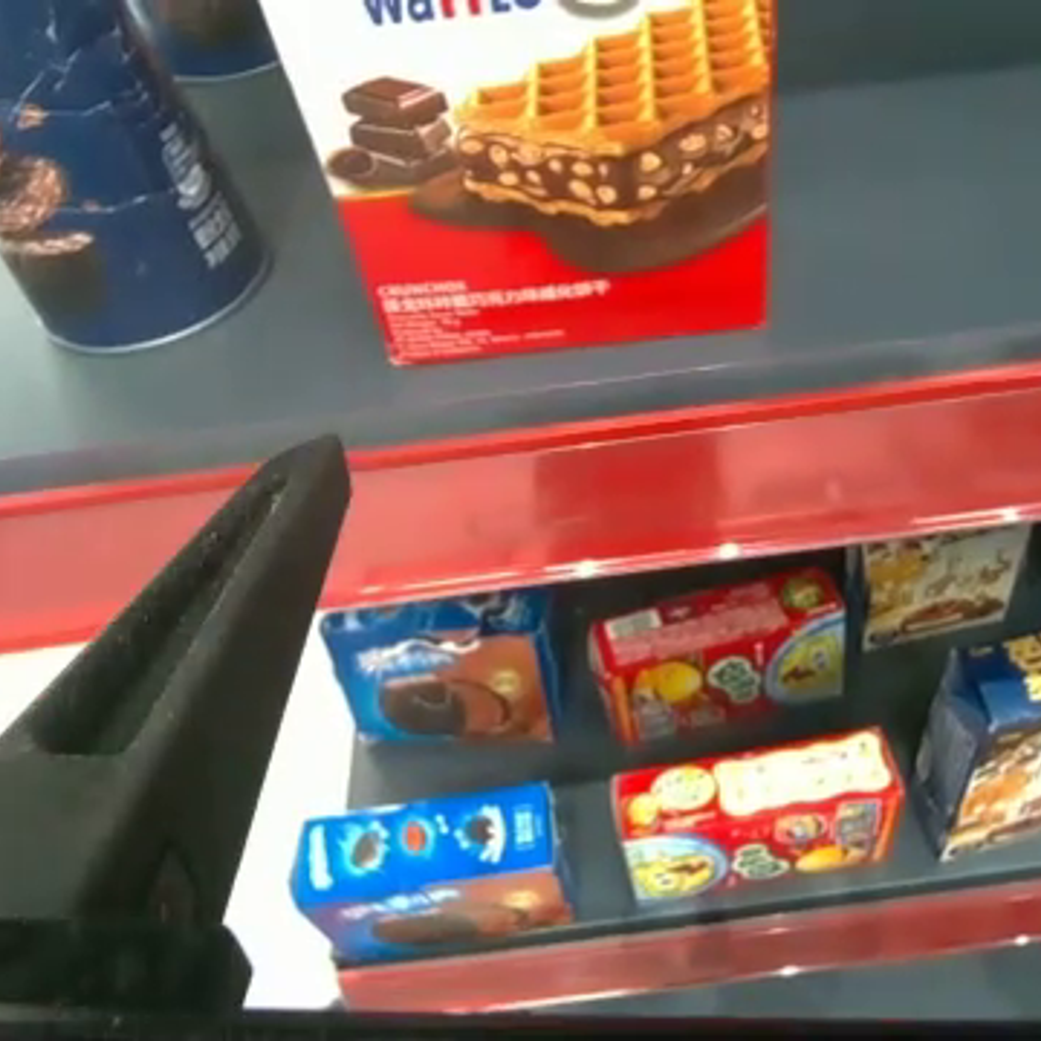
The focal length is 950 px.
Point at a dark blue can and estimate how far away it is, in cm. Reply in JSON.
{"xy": [65, 125], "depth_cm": 21.3}
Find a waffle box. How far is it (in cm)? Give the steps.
Location: (539, 128)
Opposite edges: (328, 182), (764, 182)
Span in pixels = 764 − 328 = 436 px
Real span ≈ 9.3 cm
Distance = focal length × real span / span in pixels = 950 × 9.3 / 436 = 20.3 cm
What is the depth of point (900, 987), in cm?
55.3
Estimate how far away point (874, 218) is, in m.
0.257
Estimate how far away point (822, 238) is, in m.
0.253
